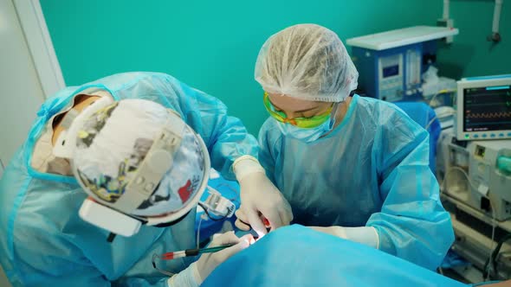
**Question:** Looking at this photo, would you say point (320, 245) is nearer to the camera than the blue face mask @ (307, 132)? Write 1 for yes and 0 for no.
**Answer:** 1

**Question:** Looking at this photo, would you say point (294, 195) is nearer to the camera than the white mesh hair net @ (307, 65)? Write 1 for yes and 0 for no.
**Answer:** 0

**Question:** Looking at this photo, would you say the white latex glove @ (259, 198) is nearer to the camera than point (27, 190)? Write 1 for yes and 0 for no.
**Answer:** 0

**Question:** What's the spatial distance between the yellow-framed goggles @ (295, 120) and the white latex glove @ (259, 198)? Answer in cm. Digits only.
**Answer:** 22.9

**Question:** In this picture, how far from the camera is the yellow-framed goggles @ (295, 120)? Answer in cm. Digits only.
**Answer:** 107.0

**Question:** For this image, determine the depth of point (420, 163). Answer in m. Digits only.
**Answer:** 1.058

